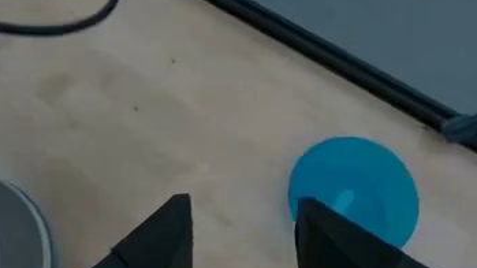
Question: If I'm looking through this camera, how far away is the small teal plastic bowl @ (350,172)?
Answer: 449 mm

Question: how much do we shift the wrist sideways to center the fingers on the small teal plastic bowl @ (350,172)
Answer: right 145 mm

